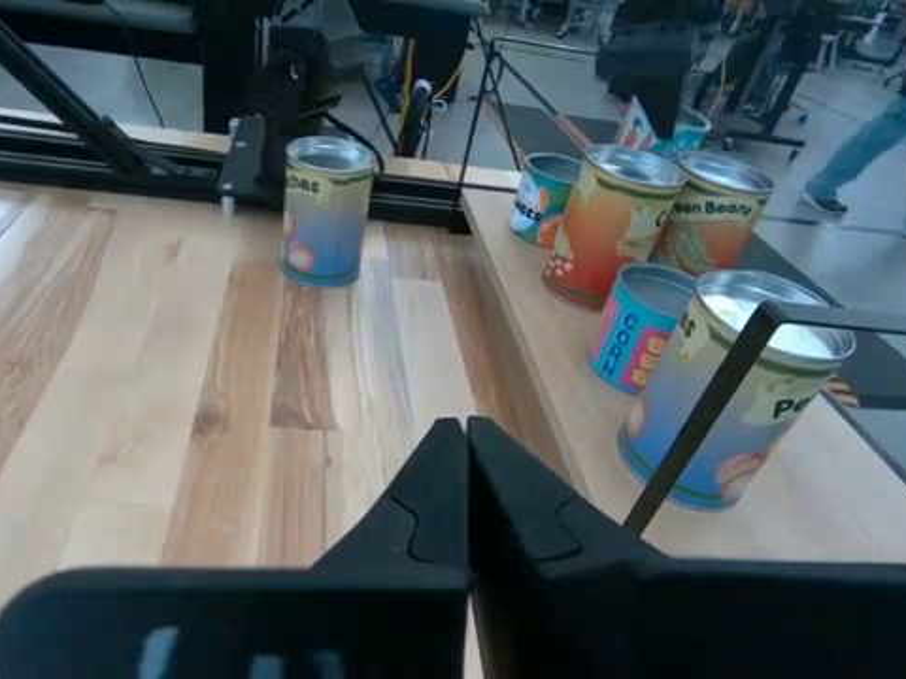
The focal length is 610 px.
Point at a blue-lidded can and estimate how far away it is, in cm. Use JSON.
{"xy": [650, 295], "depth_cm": 36.3}
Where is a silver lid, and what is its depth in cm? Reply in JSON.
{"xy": [718, 168], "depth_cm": 42.9}
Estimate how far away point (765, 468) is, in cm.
33.7
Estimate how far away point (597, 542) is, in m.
0.06
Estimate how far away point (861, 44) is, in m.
3.87
